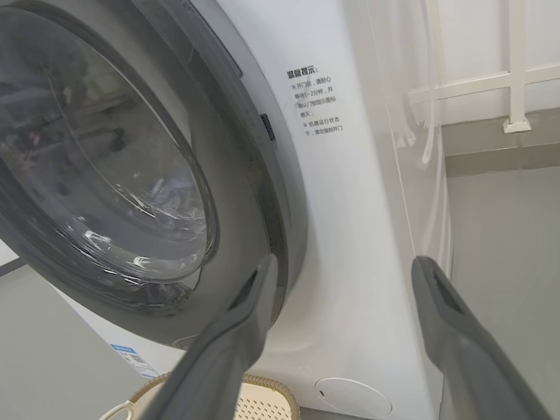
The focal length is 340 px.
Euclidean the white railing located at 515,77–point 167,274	88.0 centimetres
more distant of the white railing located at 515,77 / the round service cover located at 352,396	The white railing
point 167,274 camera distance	41.6 centimetres
